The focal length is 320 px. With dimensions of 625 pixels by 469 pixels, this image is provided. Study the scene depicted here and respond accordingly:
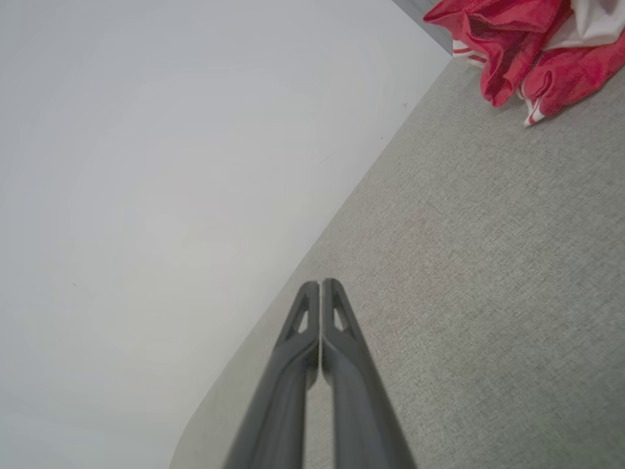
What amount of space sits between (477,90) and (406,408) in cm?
26.9

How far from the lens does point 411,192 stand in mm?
298

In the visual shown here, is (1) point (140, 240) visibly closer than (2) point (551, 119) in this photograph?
No

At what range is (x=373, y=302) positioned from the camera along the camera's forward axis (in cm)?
26.9

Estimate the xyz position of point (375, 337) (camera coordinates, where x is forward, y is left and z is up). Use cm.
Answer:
(24.7, -4.8, -7.9)

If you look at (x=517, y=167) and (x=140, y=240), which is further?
(x=140, y=240)

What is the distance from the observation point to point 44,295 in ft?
1.926

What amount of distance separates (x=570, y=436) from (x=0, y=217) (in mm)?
737

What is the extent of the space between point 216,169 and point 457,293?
1.484ft

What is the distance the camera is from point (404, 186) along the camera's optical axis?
314 mm

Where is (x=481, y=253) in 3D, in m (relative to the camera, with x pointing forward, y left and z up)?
(0.201, -0.105, -0.012)

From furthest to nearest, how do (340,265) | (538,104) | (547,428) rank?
(340,265), (538,104), (547,428)

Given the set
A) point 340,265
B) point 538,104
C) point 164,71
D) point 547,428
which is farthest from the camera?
point 164,71

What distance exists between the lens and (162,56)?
1.527 ft

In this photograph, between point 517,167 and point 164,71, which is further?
point 164,71

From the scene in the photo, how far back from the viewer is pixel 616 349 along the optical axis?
12.8 cm

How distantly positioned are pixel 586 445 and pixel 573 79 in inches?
7.42

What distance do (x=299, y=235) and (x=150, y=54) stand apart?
36.8 cm

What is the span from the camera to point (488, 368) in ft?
0.551

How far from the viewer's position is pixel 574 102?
0.193 metres

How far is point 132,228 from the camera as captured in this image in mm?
560

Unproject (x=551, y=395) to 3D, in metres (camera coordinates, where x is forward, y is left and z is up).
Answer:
(0.141, -0.106, -0.072)

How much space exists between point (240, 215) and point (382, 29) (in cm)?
38.4
